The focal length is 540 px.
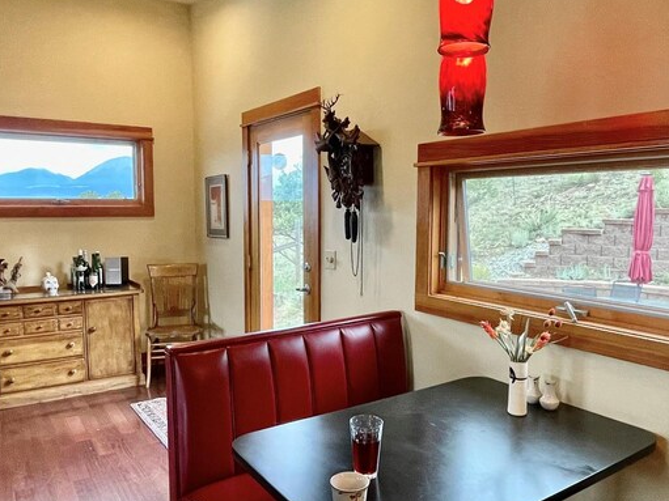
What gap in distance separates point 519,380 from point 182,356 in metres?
1.20

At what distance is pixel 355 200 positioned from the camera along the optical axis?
9.23 ft

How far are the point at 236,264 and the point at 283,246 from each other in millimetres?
698

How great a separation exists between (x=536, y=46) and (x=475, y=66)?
67cm

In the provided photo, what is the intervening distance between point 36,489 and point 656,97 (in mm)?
3260

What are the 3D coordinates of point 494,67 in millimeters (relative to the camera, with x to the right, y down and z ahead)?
(654, -749, 2206)

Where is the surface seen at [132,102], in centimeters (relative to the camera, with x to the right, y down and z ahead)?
(-170, -125, 461)

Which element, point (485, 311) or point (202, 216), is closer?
point (485, 311)

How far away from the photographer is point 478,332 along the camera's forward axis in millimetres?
2295

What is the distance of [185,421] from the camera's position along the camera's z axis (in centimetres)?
193

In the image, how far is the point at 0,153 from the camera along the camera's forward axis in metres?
4.20

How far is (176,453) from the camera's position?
1973 millimetres

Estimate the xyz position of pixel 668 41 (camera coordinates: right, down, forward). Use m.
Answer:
(1.04, -0.65, 1.67)

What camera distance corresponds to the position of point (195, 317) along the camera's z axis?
487cm

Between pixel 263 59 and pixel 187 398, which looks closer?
pixel 187 398

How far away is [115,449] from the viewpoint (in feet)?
10.6

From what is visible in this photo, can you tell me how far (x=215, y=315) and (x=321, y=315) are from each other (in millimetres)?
1678

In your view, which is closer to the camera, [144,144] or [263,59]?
[263,59]

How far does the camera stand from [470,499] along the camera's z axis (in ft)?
4.31

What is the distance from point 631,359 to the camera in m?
1.77

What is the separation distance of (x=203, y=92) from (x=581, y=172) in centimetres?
352

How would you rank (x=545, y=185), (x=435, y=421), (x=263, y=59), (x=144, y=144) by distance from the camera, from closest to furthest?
1. (x=435, y=421)
2. (x=545, y=185)
3. (x=263, y=59)
4. (x=144, y=144)

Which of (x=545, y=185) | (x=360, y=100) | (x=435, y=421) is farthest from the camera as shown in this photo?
(x=360, y=100)
